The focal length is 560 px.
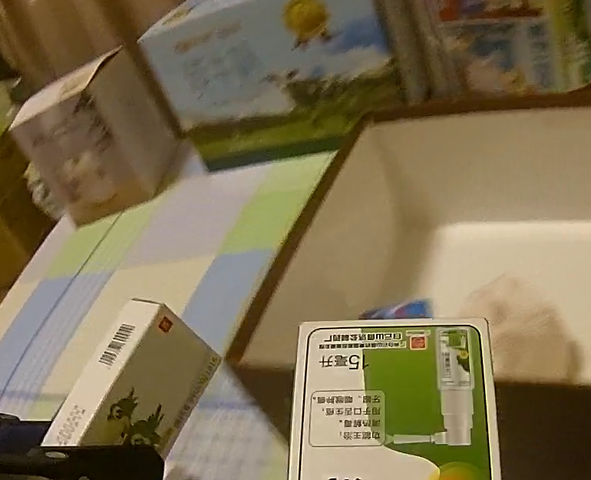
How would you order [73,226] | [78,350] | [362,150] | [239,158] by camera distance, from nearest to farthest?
[362,150]
[78,350]
[239,158]
[73,226]

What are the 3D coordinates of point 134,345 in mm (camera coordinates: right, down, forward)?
(-61, 37, 208)

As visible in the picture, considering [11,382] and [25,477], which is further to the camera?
[11,382]

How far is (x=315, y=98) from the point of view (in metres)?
0.612

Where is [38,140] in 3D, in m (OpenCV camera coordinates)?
(-0.333, -0.142, 0.690)

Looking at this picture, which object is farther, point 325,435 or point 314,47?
point 314,47

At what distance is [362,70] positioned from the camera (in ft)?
1.877

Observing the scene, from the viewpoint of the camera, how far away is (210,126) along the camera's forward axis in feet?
2.235

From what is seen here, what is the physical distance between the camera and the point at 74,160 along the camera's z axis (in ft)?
2.320

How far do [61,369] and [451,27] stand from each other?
530mm

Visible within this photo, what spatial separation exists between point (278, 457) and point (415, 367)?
0.257 metres

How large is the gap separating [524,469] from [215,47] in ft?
1.719

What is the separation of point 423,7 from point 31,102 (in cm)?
50.8

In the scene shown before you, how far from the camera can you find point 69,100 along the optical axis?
65.4 cm

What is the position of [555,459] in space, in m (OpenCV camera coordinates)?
(0.117, 0.097, 0.228)

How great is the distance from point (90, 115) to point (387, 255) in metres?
0.424

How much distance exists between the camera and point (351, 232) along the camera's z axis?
0.405 metres

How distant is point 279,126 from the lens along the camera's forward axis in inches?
25.70

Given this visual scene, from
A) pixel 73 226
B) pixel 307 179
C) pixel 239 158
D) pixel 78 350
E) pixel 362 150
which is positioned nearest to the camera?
pixel 362 150

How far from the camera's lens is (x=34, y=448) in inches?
7.35

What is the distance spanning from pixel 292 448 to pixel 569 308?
299mm

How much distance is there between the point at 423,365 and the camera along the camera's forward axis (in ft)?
0.443

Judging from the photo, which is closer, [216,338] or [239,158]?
[216,338]
